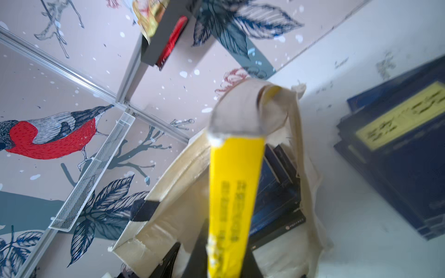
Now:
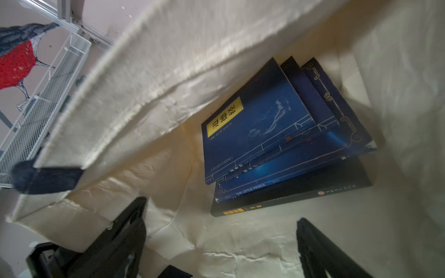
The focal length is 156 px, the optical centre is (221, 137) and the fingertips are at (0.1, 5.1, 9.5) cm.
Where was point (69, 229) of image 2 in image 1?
[140, 262]
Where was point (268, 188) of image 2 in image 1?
[259, 231]
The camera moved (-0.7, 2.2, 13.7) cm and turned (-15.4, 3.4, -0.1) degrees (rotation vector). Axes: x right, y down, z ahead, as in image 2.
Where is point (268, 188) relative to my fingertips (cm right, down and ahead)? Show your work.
Match in image 1: (259, 231)
Lens distortion: small
Corrected for the turn = (259, 231) rotated by (15.4, -3.4, 0.1) degrees = (246, 180)
Parallax in x = 246 − 268 = -22 px
Pixels from centre = 246 − 221 = 25 px
Depth = (focal length × move right − pixels from centre × move ahead) ÷ parallax = (156 × (-0.7) − 25 × 13.7) ÷ (-22) = (-109.2 − 342.5) ÷ (-22) = -451.7 ÷ (-22) = 20.5 cm
Right of the camera ≈ 6.2 cm
Down from the camera ≈ 6.2 cm
From the fingertips = (right, down, depth) − fingertips = (6.2, 6.2, 20.5) − (0.1, 5.1, 9.5) = (6.1, 1.1, 11.0) cm
Would closing now pinch that exact spot? no
